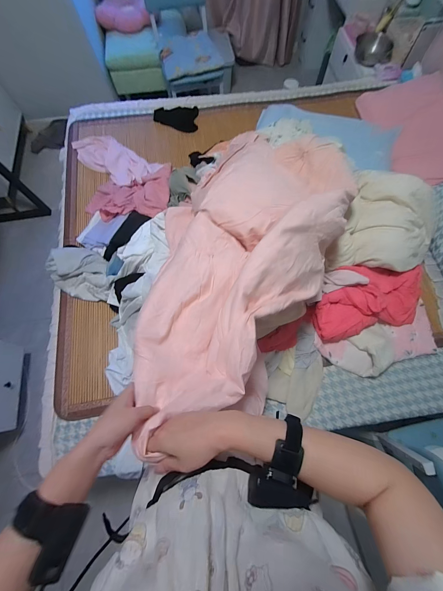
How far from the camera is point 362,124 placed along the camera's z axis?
132.9 centimetres

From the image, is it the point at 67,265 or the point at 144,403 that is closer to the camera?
the point at 144,403

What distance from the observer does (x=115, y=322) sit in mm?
988

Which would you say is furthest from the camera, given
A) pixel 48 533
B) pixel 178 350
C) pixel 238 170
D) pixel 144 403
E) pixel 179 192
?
pixel 179 192

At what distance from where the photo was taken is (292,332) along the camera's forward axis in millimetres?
948

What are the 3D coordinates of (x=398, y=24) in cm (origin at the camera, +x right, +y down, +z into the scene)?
(113.7, -173.6, 151.0)

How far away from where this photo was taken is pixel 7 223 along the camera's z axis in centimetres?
176.3

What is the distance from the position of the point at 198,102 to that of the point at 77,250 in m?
1.123

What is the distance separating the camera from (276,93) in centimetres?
145.2

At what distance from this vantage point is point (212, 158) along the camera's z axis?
1.125 m

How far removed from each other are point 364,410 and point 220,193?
3.018 feet

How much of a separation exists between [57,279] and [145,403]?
867mm

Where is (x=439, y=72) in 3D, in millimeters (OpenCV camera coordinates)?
(1226, -1254, 1318)

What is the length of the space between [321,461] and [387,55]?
2281 millimetres

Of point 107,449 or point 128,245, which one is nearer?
point 107,449

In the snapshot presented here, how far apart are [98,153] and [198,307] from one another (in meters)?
1.146

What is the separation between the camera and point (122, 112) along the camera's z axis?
1.407 meters

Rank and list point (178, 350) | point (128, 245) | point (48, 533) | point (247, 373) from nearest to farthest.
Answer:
1. point (48, 533)
2. point (247, 373)
3. point (178, 350)
4. point (128, 245)

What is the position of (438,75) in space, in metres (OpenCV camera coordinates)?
(1.227, -1.244, 1.324)

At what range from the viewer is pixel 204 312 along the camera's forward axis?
614mm

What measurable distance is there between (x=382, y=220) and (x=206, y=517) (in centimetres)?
102.4

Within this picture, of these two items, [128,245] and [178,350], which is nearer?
[178,350]

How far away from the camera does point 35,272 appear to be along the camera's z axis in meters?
1.843
